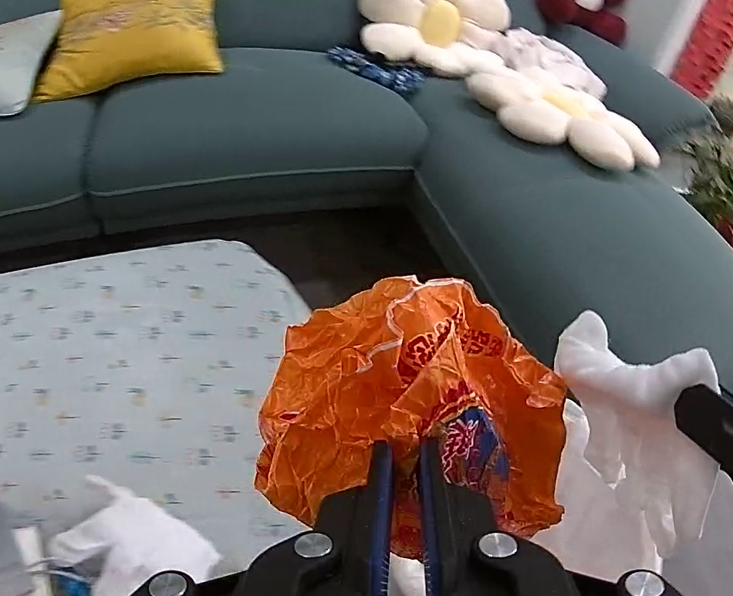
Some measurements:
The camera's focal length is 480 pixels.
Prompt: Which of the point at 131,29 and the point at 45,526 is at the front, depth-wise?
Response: The point at 45,526.

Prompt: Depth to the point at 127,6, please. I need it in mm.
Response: 844 mm.

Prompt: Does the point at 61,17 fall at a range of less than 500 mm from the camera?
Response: No.

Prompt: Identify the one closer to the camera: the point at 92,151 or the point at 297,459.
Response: The point at 297,459.

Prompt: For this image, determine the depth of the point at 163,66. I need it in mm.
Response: 857 mm.

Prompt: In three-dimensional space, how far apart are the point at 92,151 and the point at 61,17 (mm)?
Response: 533 mm.

